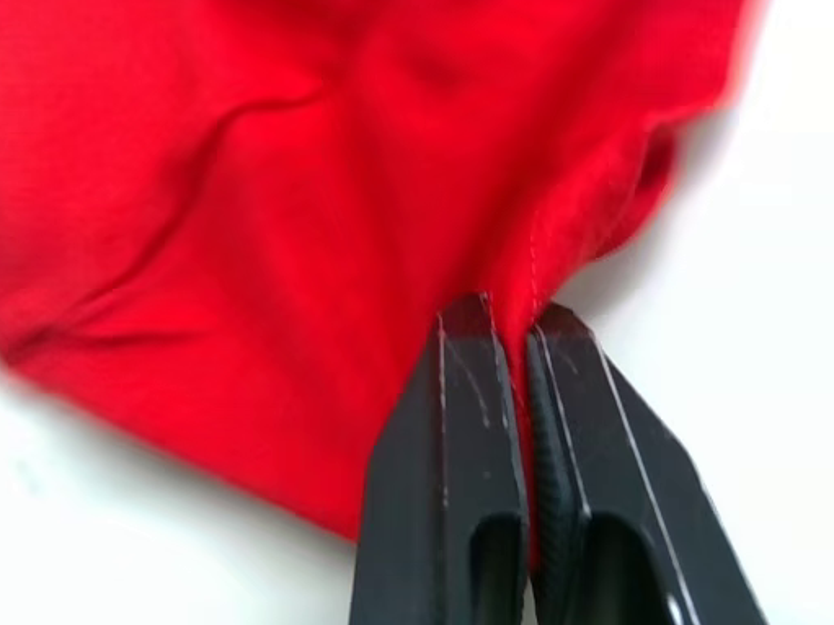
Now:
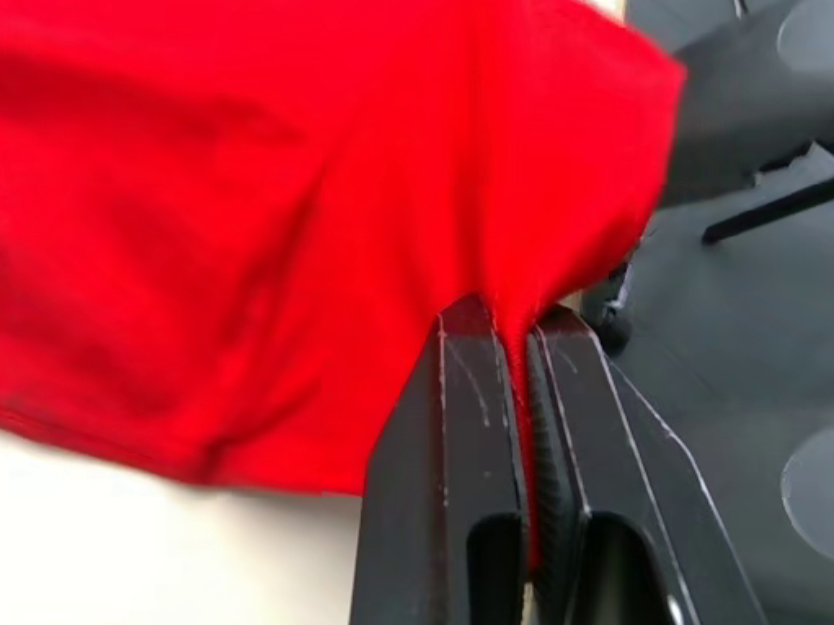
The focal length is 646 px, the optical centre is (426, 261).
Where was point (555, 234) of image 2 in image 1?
moved
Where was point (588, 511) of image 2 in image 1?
on the gripper
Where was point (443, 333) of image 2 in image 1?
on the gripper
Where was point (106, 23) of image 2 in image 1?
out of view
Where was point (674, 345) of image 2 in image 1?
out of view
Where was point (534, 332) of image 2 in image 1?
on the gripper
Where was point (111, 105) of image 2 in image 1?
out of view
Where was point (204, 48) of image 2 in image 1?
out of view
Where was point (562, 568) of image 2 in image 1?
on the gripper
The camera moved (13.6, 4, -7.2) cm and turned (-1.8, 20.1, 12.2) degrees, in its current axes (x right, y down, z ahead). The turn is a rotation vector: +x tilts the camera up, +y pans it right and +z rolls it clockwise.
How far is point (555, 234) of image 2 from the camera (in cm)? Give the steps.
Match in image 1: it moved, so can't triangulate
Estimated depth ≈ 8.8 cm
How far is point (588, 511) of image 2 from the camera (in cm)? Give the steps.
Match in image 1: it moves with the camera, so can't triangulate
Estimated depth ≈ 5.8 cm
